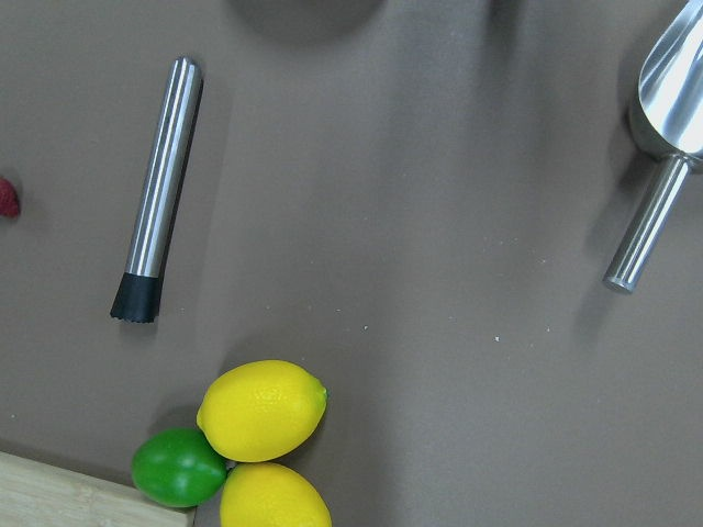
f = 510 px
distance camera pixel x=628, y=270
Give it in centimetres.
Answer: 31 cm
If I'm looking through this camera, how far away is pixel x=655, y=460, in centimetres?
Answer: 36 cm
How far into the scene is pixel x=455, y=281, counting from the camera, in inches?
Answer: 15 in
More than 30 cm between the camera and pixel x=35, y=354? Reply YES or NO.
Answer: YES
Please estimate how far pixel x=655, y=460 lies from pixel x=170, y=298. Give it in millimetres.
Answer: 378 mm
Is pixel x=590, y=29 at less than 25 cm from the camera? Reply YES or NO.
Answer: NO
